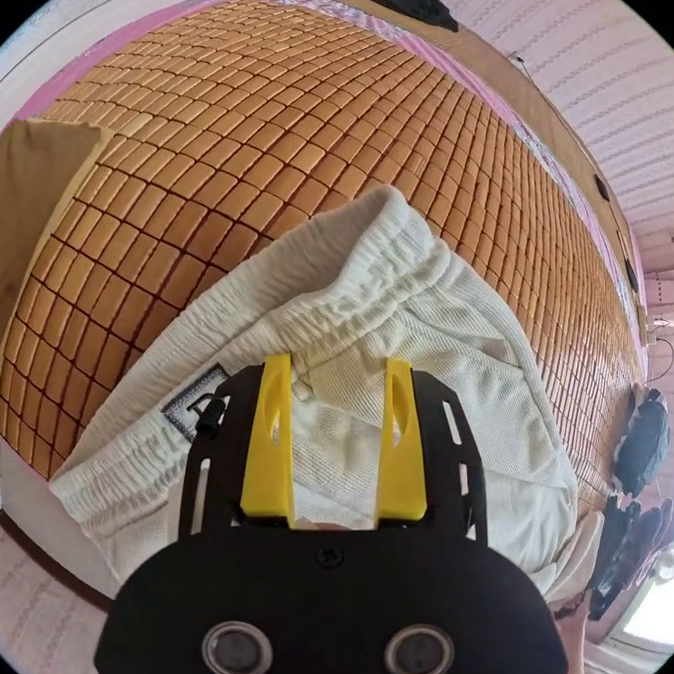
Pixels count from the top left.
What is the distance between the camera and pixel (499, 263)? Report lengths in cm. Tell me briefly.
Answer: The range from the camera to pixel (499, 263) is 27.1 centimetres.
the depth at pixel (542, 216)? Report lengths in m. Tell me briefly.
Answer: Relative to the camera, pixel (542, 216) sits at a depth of 0.341 metres.
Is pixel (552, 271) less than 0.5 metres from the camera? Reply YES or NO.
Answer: YES
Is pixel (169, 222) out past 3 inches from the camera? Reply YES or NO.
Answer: YES
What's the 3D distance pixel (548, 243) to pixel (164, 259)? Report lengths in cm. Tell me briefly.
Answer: The real-world distance between pixel (548, 243) and pixel (164, 259) is approximately 53.0 centimetres.
